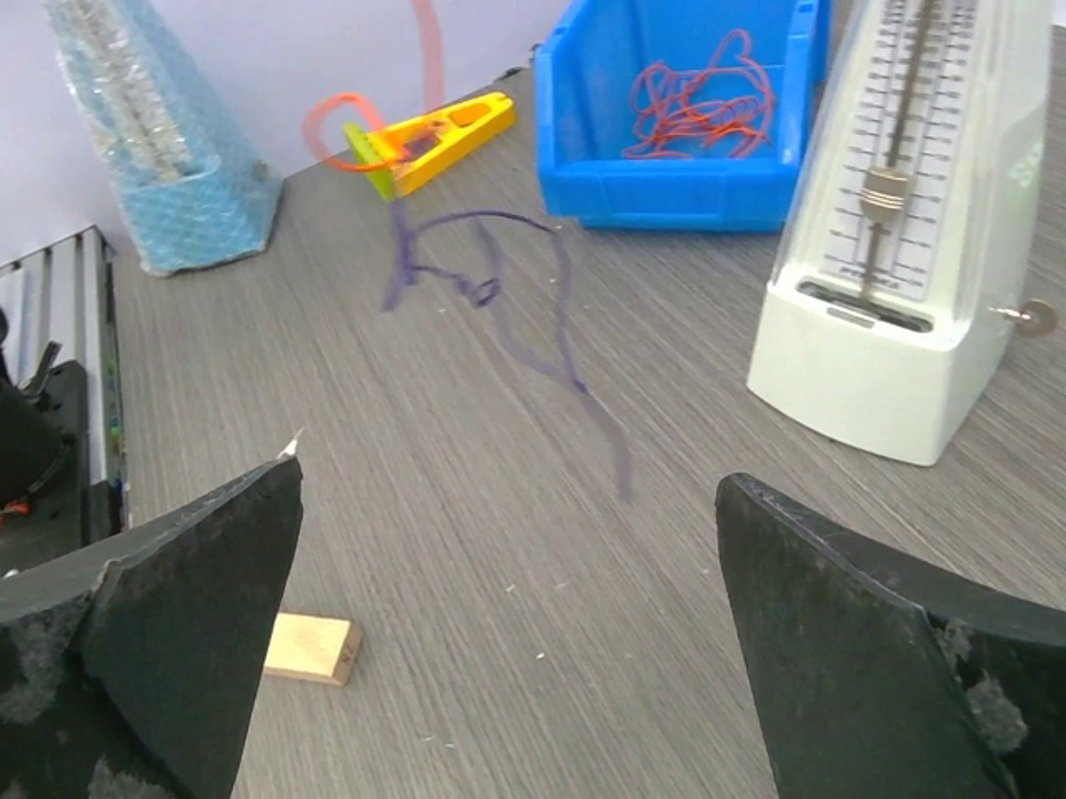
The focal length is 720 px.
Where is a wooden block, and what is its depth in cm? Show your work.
Pixel: (315, 641)
Edge pixels: (308, 679), (318, 618)
Size in pixels = √((318 - 308)² + (679 - 618)²) = 62 px
True size ≈ 2.5 cm
Distance = focal length × true size / size in pixels = 720 × 2.5 / 62 = 29.0 cm
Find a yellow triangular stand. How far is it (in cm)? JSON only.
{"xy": [438, 137], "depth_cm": 58.6}
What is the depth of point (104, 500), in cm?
41.8
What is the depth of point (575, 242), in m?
0.475
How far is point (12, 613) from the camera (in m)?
0.071
